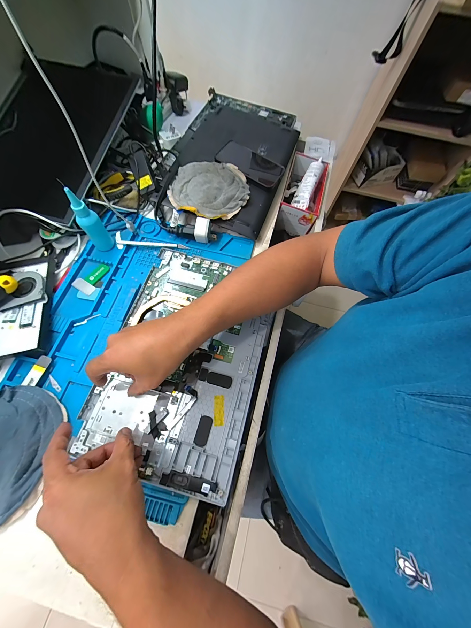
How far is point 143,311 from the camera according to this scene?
0.392m

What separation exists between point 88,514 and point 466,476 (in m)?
0.301

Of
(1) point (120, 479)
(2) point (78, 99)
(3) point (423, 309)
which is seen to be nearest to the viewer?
(3) point (423, 309)

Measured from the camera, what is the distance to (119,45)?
1.867ft

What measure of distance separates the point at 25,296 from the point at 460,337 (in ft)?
1.891

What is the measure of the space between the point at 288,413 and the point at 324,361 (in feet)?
0.310

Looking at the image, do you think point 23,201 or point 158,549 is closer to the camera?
point 158,549

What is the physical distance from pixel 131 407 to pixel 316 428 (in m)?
0.264

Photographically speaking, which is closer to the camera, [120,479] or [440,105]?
[120,479]

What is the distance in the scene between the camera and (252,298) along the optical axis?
309 mm

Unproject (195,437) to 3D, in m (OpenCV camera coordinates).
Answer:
(-0.058, 0.178, 0.326)

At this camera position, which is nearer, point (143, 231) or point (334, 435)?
point (334, 435)

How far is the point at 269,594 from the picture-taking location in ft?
2.629

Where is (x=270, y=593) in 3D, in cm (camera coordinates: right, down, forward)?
(12.6, 99.8, 80.3)

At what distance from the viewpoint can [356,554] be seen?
0.654 feet

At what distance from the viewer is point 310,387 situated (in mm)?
313

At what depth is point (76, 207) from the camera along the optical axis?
368 millimetres

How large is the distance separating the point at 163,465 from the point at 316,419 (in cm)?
21.8

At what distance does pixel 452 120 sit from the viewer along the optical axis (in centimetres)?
76.1

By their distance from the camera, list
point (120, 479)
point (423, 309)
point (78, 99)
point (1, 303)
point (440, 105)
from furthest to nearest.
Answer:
point (440, 105) → point (78, 99) → point (1, 303) → point (120, 479) → point (423, 309)

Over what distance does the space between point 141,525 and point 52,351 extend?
0.290 metres

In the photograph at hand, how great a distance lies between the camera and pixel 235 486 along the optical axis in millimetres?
327

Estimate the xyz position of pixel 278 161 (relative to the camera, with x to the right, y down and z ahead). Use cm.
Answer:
(9.4, -33.5, 49.6)
